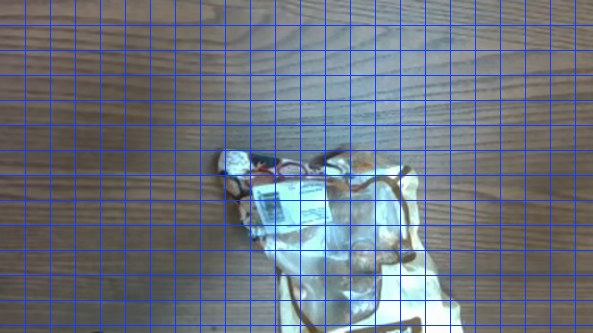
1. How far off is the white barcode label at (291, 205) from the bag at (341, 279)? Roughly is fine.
7 centimetres
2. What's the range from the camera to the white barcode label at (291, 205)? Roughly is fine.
35 centimetres
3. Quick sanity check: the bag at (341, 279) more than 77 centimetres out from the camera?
nope
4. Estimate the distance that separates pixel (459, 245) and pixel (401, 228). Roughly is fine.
6 centimetres
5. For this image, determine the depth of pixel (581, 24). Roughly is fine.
41 centimetres
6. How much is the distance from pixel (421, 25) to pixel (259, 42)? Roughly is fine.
13 centimetres
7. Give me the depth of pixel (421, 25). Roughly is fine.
40 centimetres
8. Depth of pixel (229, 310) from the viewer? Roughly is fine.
39 centimetres
